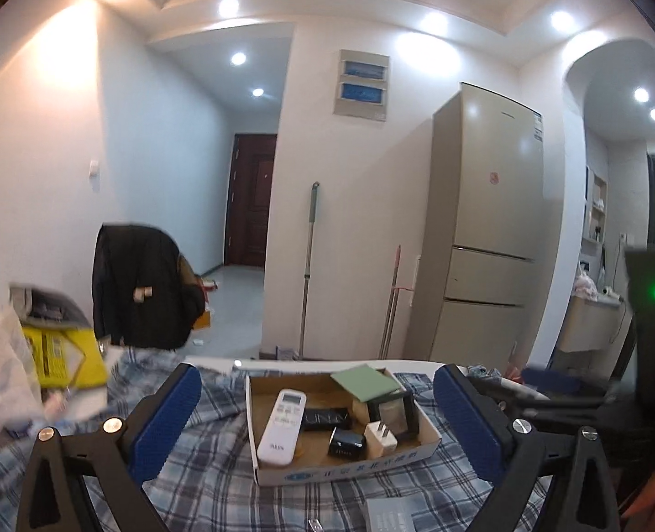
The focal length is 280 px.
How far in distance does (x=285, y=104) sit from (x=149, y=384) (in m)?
1.67

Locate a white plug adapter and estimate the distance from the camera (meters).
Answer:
(381,440), 0.281 meters

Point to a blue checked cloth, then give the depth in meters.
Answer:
(227, 478), 0.238 meters

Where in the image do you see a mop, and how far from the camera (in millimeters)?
[307, 268], 1669 millimeters

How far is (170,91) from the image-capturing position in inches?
78.50

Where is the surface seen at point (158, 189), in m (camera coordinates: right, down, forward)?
(-1.584, -0.752, 2.243)

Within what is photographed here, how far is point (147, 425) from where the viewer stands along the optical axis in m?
0.06

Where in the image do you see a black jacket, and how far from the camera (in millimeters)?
(145,287), 1191 millimeters

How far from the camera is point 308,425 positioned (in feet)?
1.11

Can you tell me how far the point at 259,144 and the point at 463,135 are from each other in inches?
142.22

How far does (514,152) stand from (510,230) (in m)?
0.40

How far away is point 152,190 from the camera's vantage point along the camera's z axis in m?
2.14

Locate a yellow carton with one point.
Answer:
(63, 355)

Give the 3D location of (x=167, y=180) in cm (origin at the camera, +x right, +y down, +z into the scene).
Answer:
(-157.6, -87.5, 238.2)

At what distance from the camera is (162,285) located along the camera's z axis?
1.23 meters

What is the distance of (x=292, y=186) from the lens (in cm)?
161.6

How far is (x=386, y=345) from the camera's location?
5.012 feet

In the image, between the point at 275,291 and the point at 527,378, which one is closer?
the point at 527,378

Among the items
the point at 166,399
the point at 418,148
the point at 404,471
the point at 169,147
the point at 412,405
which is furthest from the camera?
the point at 169,147

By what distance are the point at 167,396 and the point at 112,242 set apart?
4.719ft

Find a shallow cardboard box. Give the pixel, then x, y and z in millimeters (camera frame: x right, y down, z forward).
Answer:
(346, 472), at (24, 233, 256)

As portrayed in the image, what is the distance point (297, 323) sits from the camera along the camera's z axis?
5.718 ft

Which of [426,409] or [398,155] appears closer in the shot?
[426,409]
